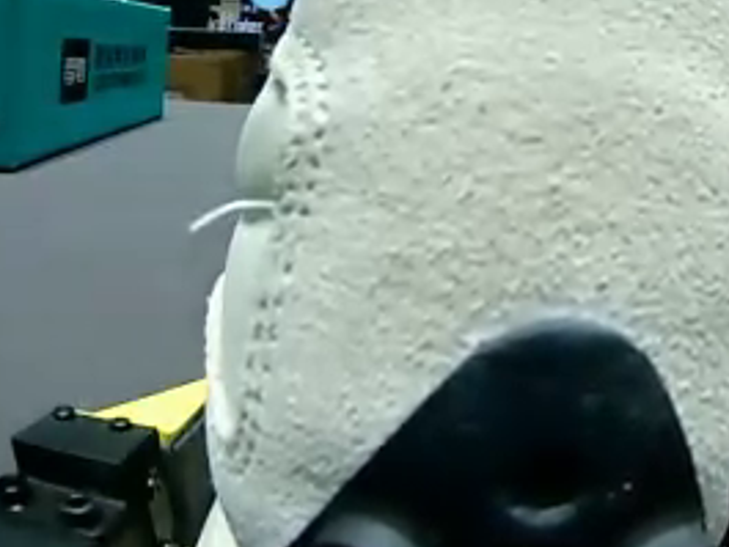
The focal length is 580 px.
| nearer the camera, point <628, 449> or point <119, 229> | Point <628, 449>. |
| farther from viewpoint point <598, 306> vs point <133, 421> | Point <133, 421>. |
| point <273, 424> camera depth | 5.6 centimeters. |
